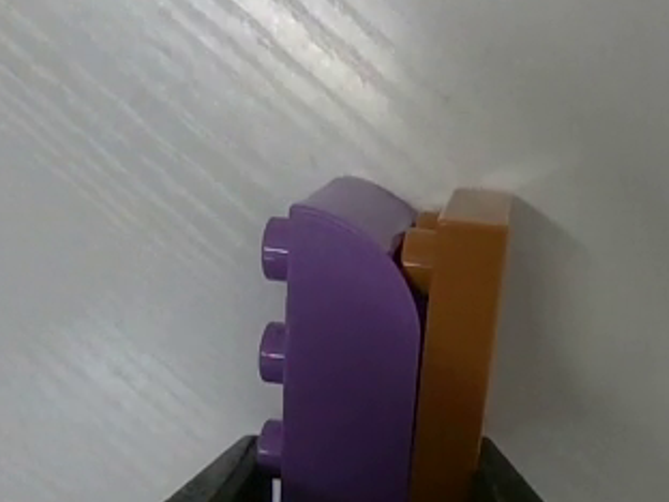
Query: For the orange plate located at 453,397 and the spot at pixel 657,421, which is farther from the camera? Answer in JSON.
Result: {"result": "spot at pixel 657,421"}
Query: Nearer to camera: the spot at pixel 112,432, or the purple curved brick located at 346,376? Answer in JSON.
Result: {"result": "purple curved brick located at 346,376"}
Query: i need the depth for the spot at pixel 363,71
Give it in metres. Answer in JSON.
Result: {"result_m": 0.141}
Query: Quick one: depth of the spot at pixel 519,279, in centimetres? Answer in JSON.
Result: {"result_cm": 14.4}
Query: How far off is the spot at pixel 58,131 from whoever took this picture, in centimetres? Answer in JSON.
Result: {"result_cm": 15.1}
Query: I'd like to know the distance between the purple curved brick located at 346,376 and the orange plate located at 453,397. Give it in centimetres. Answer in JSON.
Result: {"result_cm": 1.5}
